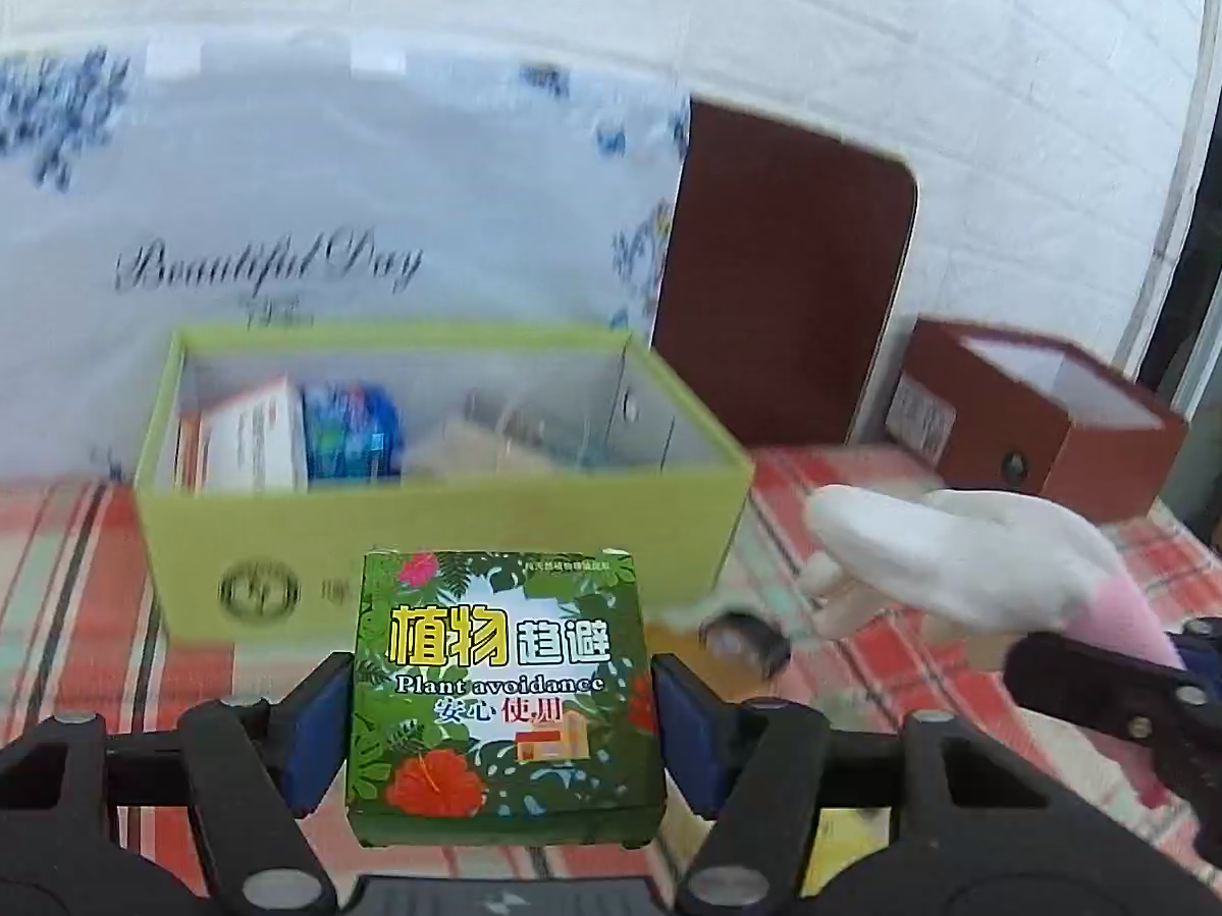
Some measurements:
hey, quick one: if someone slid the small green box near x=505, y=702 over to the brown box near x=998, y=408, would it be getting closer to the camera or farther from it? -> Farther
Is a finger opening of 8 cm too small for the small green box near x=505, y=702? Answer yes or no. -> No
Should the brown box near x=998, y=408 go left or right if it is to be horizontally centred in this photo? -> Left
